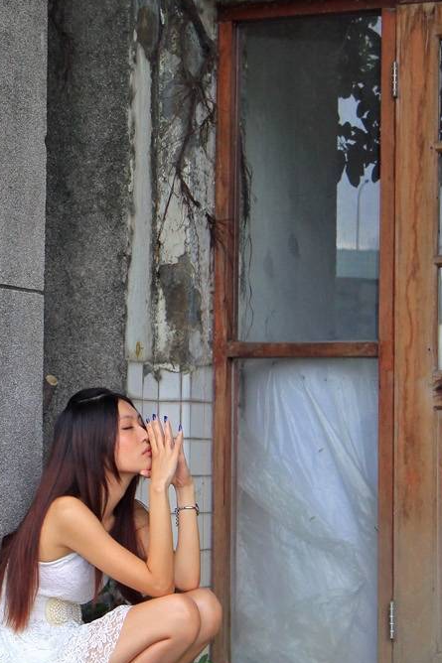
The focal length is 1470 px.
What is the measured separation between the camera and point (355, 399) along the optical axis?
18.5 feet

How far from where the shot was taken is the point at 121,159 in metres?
5.33

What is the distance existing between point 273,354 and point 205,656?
118cm

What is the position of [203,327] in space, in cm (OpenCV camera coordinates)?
(-7, -2, 573)

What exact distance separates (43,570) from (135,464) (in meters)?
0.43

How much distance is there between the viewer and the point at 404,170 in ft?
18.0

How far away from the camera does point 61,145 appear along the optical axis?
5.40m

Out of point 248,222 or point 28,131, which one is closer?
point 28,131

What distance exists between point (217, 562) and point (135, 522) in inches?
39.1

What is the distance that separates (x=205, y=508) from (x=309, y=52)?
6.01 feet

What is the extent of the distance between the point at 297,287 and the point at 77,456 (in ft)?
5.10

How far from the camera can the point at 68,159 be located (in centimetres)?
540

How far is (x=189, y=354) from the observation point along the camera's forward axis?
562cm

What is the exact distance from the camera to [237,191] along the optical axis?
582 cm

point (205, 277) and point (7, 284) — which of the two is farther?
point (205, 277)

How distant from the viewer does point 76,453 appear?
452 cm

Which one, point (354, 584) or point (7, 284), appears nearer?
point (7, 284)

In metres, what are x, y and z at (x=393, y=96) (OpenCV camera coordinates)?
(0.65, -0.88, 5.52)

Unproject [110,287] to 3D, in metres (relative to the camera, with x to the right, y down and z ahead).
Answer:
(-0.40, -0.16, 5.31)

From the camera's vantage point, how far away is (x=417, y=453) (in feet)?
17.8

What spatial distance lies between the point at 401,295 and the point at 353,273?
0.25 m
